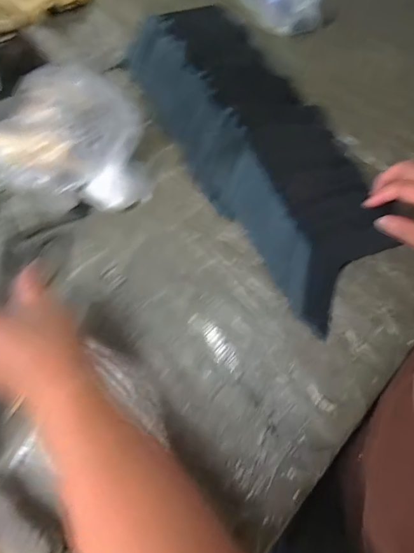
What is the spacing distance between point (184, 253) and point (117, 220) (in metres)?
0.091

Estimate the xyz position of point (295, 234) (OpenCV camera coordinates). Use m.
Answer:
(0.100, -0.049, 0.436)

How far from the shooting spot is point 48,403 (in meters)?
0.352

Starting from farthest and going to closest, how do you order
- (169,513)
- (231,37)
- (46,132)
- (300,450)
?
1. (231,37)
2. (46,132)
3. (300,450)
4. (169,513)

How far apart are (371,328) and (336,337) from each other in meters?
0.037

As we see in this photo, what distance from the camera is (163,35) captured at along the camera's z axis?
0.511m

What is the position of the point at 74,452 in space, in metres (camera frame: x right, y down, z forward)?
(-0.091, 0.121, 0.338)

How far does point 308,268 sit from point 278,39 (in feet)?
1.082

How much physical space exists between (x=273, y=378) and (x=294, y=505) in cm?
10.4

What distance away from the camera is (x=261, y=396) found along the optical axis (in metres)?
0.423

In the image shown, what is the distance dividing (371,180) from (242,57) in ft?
0.757

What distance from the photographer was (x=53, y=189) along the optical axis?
18.79 inches

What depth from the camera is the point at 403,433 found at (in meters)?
0.285

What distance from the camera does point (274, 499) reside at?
0.394 m

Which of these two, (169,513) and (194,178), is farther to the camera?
(194,178)

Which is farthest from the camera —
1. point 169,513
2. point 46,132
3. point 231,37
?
point 231,37

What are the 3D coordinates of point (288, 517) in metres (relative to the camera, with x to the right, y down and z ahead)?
(0.075, 0.203, 0.388)

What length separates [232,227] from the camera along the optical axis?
46.0cm

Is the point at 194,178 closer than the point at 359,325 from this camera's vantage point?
No

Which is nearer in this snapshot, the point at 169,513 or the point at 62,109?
the point at 169,513

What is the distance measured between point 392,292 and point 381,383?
0.295 ft

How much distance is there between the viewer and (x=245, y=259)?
45.3cm

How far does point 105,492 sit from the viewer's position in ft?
1.069
